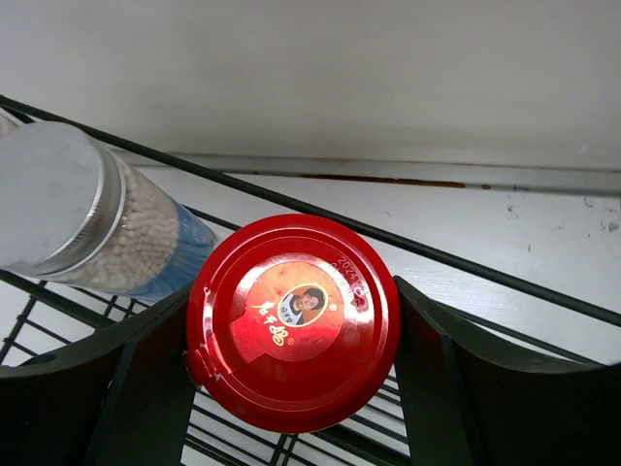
The distance between the camera and the red-lidded dark brown jar @ (293, 320) comes out to 11cm.
Measured point to point, the red-lidded dark brown jar @ (293, 320) and the spot at pixel (357, 326) are 2cm apart.
When the spot at pixel (587, 222) and the spot at pixel (411, 312) are compared by distance to the camera, the closer is the spot at pixel (411, 312).
